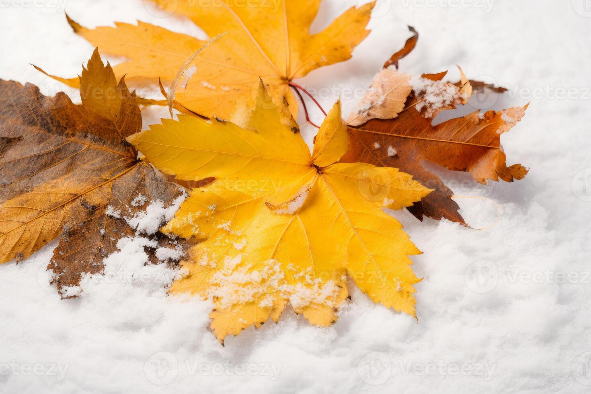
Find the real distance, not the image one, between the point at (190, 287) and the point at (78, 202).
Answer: 6.1 cm
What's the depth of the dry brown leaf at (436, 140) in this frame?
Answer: 21.5 cm
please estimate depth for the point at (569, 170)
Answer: 23.6 cm
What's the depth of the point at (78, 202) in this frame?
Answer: 21.2 cm
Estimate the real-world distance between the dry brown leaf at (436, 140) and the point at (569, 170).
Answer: 7.3 cm
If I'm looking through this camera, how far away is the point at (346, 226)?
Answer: 20.4 cm
